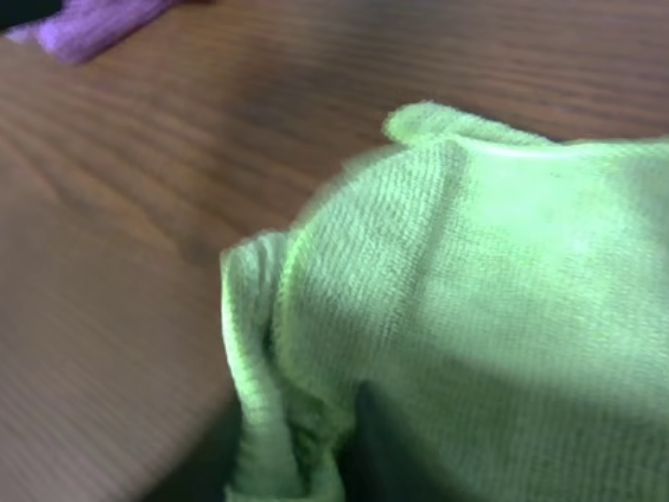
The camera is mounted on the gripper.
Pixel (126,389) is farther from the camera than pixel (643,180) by 6.7 centimeters.
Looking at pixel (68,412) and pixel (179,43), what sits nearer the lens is pixel (68,412).
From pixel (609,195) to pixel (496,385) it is 5.1 centimeters.
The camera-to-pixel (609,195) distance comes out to 10.8 centimeters.
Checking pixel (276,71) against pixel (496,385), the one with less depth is pixel (496,385).
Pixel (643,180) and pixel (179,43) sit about 23.1 centimeters from each other.
